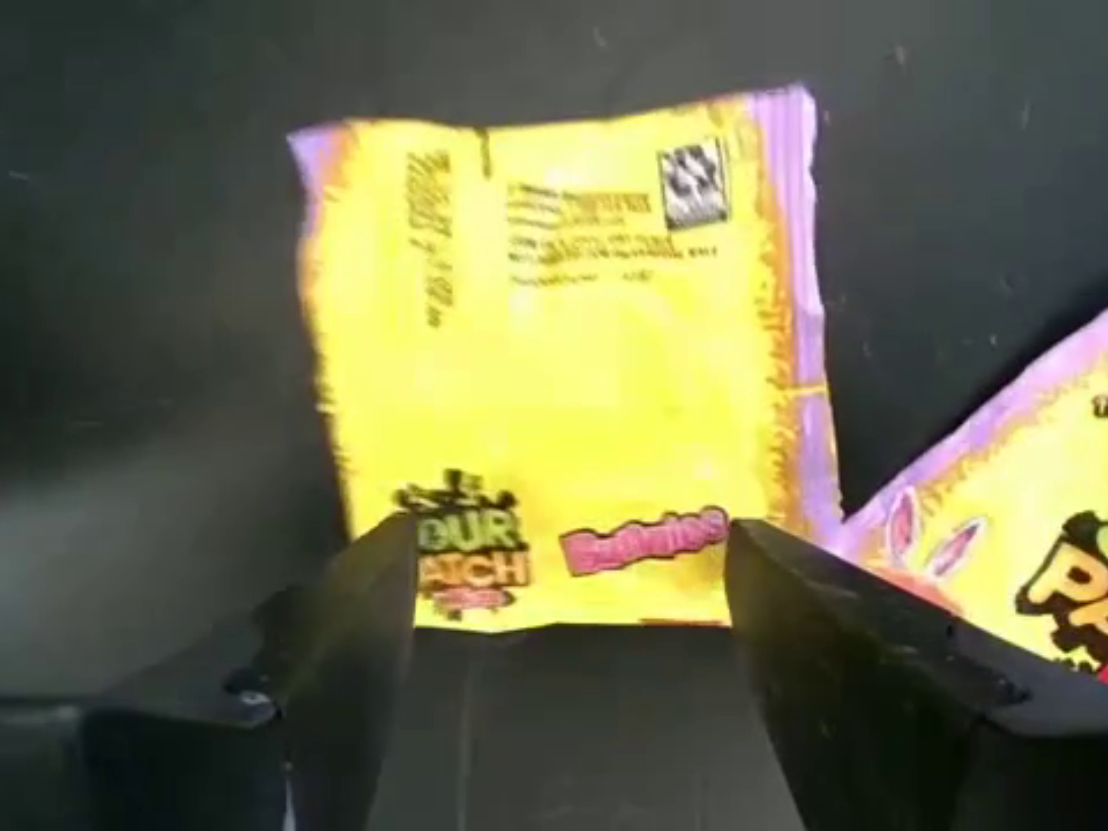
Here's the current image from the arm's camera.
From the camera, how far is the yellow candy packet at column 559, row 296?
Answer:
Close to 0.122 meters.
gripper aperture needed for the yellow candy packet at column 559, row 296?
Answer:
Approximately 0.083 meters.
